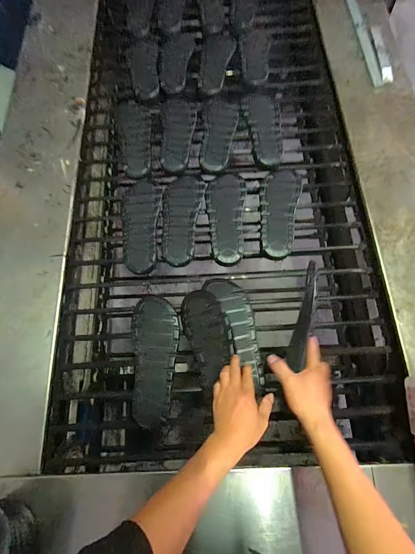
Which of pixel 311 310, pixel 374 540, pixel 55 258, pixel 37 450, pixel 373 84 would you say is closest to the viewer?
pixel 374 540

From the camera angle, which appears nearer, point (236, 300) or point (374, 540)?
point (374, 540)

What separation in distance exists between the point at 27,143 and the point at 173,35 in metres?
0.615

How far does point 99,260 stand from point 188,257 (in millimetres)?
423

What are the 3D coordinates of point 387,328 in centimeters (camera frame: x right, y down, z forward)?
(42.3, 12.1, 62.7)

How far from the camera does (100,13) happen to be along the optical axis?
94.4cm

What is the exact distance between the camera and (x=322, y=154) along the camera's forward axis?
104.4cm

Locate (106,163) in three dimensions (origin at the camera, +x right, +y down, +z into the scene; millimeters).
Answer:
(-406, -460, 1076)

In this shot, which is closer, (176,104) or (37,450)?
(37,450)

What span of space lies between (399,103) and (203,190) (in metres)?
0.646

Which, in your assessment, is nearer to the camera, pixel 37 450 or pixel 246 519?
pixel 246 519

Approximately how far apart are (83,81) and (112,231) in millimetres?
480

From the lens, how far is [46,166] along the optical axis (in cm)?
74.8

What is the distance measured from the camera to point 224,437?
427 millimetres

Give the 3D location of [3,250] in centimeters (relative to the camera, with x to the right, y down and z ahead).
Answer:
(-51.7, -6.8, 67.6)

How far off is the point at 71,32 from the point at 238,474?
1.381 meters

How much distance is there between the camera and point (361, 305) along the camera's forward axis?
0.835m

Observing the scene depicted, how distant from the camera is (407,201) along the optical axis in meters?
0.678

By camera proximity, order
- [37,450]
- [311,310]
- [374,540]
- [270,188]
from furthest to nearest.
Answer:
[270,188]
[37,450]
[311,310]
[374,540]

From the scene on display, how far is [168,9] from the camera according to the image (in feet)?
3.168

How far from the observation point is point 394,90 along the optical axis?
0.804 meters

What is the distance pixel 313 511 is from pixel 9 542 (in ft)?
1.957

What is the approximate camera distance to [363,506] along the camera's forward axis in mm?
341
